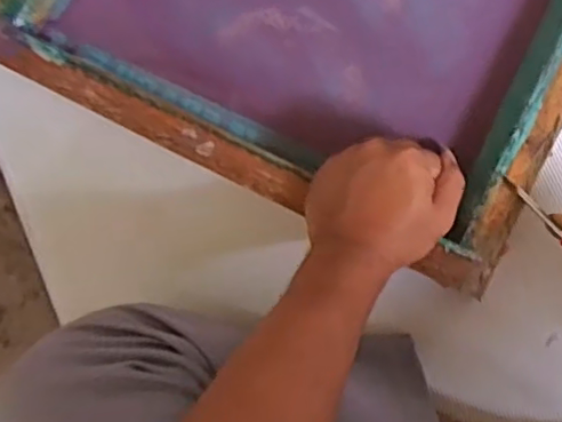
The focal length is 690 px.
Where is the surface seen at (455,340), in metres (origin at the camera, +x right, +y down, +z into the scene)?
(0.137, 0.100, 0.534)

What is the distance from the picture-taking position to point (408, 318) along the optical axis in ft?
1.762

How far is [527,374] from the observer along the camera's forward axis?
1.701 ft

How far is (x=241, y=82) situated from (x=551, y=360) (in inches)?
13.06

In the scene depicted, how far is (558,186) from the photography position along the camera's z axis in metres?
0.508

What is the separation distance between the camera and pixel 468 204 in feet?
1.654

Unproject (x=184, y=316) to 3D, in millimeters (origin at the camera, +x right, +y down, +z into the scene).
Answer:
(-62, 69, 508)

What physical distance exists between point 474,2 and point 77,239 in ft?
1.242

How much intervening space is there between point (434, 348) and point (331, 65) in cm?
24.0

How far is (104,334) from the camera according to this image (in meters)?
0.475

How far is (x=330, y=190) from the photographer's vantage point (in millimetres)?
493

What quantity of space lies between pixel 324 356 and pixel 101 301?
11.11 inches

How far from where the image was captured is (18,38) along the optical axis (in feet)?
1.928

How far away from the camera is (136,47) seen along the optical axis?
0.602 m

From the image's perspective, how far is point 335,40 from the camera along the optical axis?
1.829ft

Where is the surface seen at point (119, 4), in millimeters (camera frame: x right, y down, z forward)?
(-134, -178, 605)

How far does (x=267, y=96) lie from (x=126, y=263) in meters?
0.177
